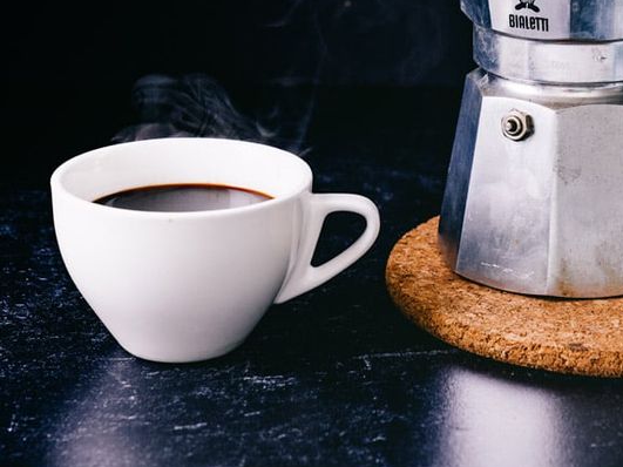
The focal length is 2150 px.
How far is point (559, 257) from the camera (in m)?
0.814
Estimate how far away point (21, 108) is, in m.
1.105
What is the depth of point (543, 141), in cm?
81.4
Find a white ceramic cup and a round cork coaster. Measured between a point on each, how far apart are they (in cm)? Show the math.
White ceramic cup: pixel (194, 250), depth ≈ 73.8 cm
Round cork coaster: pixel (618, 326), depth ≈ 79.1 cm
Gap in the image plane ≈ 15.4 cm
Depth gap = 79.1 − 73.8 = 5.3 cm
Straight-line distance = √(gap in the image plane² + depth gap²) = √(15.4² + 5.3²) = 16.3 cm
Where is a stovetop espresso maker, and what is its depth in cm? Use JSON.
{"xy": [579, 20], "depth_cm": 80.8}
